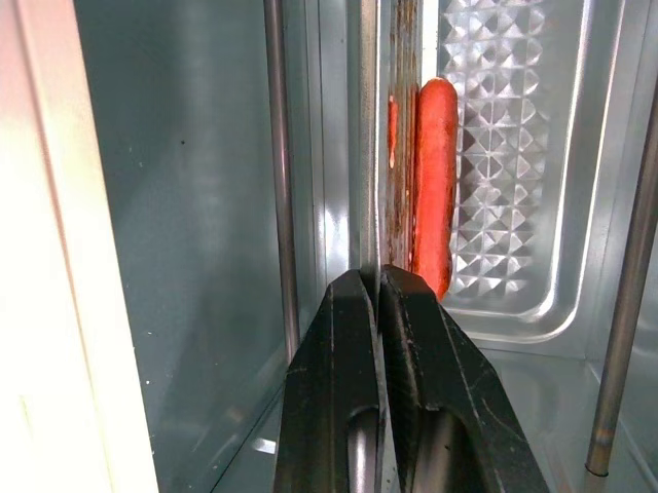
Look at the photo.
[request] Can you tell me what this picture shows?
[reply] A black gripper reaches into a grey metal compartment with thin rods, near a reddish sausage-like item lying by a silver tray with a bumpy, diamond-patterned surface.
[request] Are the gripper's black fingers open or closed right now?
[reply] The gripper looks closed, with its black fingertips brought together.
[request] The spot at (513, 185) is how far from the camera? Reply in plain English.
[reply] It's 9.2 in away.
[request] Need depth of the point at (80, 249) from the camera. Reply in plain English.
[reply] Estimated at 3.1 in.
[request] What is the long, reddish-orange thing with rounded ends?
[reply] It looks like a sausage or hot dog.
